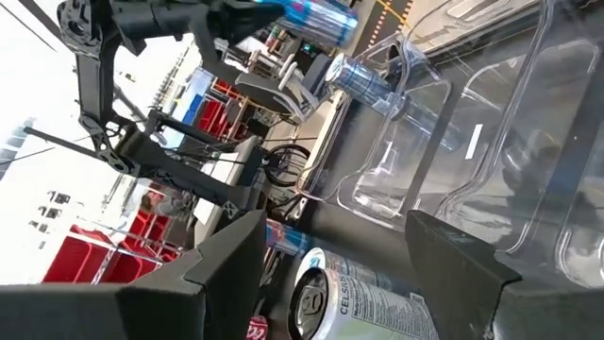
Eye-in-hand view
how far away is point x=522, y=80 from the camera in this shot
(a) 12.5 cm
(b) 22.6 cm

b

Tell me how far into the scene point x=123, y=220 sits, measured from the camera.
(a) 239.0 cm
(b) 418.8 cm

b

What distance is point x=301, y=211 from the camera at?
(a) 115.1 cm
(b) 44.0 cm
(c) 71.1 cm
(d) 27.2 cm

c

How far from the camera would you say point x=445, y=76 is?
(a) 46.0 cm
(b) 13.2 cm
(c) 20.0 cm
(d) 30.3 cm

a

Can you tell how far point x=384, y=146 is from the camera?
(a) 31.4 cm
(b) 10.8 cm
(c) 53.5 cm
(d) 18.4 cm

c

